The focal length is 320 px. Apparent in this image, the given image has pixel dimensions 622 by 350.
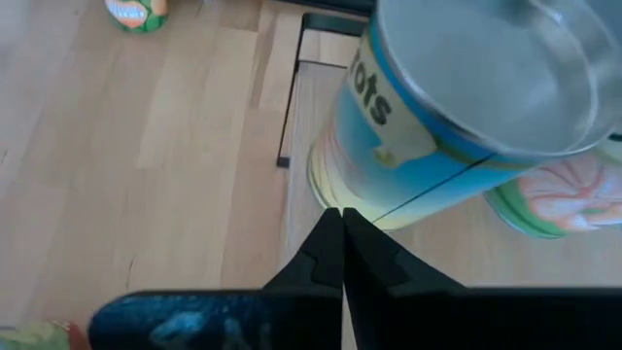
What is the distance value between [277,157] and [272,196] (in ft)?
0.140

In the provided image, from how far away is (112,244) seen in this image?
0.872ft

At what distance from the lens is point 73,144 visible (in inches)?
11.49

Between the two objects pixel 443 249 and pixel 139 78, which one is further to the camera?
pixel 139 78

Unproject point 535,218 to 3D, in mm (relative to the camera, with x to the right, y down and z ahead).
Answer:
(114, 23, 156)

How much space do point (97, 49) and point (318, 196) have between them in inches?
12.94

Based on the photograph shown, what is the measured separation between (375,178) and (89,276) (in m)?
0.264

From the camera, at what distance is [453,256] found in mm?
156

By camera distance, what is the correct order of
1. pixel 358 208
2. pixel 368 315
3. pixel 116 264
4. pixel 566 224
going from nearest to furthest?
pixel 368 315 < pixel 358 208 < pixel 566 224 < pixel 116 264

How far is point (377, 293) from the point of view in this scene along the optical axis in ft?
0.217

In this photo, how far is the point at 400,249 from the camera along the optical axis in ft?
0.246

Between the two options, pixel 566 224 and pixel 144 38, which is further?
pixel 144 38

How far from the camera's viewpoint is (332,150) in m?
0.121

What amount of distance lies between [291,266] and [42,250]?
290 millimetres

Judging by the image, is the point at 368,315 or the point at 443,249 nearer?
the point at 368,315

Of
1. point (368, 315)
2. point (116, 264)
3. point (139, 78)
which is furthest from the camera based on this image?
point (139, 78)

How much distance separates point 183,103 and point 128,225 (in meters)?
0.133

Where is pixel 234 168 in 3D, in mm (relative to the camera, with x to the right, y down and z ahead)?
(-74, -5, 310)

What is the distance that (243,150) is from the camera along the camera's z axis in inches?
12.55

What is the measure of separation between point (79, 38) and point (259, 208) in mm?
272

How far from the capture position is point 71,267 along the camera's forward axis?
0.254 meters

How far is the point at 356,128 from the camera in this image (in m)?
0.100

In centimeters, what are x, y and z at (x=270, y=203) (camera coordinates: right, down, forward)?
(-3.7, 2.9, 30.3)
